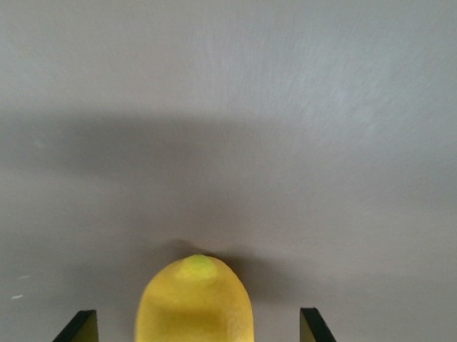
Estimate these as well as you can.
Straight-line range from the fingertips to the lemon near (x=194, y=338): 0.01 metres.
